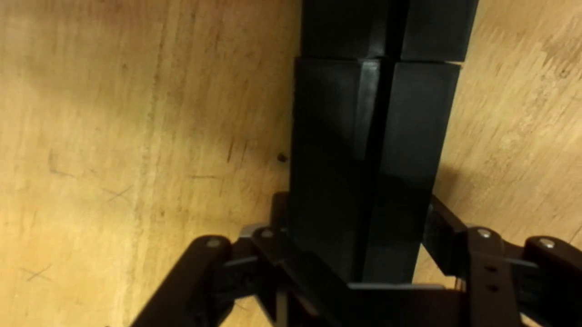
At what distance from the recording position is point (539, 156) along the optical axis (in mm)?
161

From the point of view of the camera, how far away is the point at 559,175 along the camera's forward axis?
0.17 meters

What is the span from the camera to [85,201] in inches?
6.39

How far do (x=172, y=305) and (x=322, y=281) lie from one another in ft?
0.13

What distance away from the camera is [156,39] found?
0.444 ft

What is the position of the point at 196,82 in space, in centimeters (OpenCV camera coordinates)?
(-4.1, -3.5, 14.3)

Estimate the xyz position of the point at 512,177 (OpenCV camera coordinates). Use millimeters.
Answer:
(109, 6, 165)

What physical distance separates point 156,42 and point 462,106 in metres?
0.14

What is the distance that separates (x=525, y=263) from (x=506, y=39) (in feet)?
0.30

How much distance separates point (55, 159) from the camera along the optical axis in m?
0.15

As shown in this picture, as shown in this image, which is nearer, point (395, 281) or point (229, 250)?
point (229, 250)

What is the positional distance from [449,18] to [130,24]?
121mm

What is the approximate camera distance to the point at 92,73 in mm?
139

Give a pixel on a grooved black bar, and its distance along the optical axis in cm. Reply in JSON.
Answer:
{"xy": [328, 136], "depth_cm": 13.2}

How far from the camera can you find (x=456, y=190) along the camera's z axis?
6.58 inches

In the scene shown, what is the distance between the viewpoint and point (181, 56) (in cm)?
13.8

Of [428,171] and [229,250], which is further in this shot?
[428,171]
